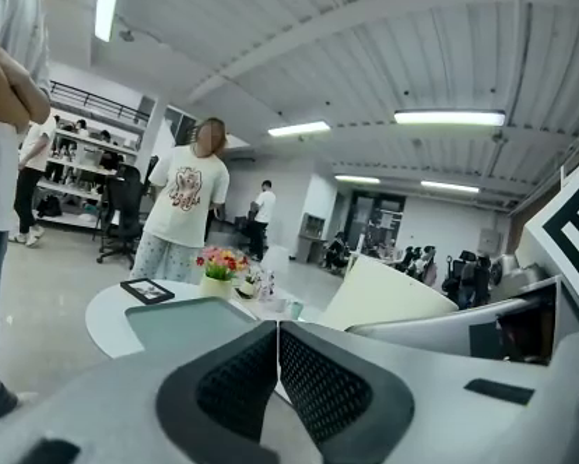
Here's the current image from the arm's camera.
Prompt: Please report the distance between the lens and pixel (214, 55). In centimeters, please.
Response: 215.5 cm.

Prompt: Depth estimate for pixel (301, 347), please. In centimeters, please.
Response: 8.9 cm.

Prompt: What's the straight distance from pixel (147, 317) over to pixel (288, 165), in centimeters?
Response: 543.7 cm.

Prompt: Calculate the distance from pixel (214, 55) to pixel (322, 341). In centimeters, please.
Response: 330.5 cm.

Prompt: For this photo, is pixel (427, 238) or pixel (147, 317) closer to the camera?
Response: Pixel (147, 317).

Prompt: What distance is there between pixel (301, 347) and pixel (202, 378), in centimeters?
Response: 4.5 cm.

